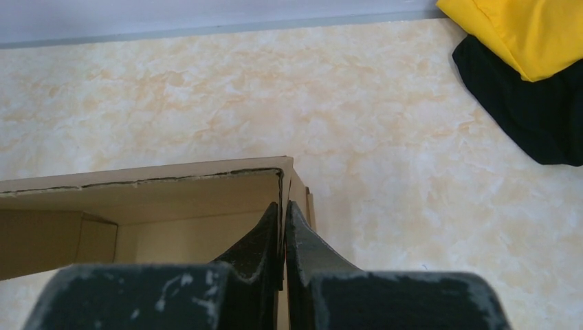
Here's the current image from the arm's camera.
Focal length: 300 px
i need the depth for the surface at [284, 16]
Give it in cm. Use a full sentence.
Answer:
From the lens, the surface at [284, 16] is about 46.8 centimetres away.
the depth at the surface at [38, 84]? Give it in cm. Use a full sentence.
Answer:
The surface at [38, 84] lies at roughly 47.1 centimetres from the camera.
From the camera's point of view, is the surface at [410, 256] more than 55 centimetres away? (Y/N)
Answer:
N
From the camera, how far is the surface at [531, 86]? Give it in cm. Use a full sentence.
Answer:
The z-distance from the camera to the surface at [531, 86] is 34.8 centimetres.
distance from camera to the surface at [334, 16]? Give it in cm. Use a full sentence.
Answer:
From the viewpoint of this photo, the surface at [334, 16] is 46.2 centimetres away.
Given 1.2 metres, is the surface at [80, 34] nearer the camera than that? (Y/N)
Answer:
Y
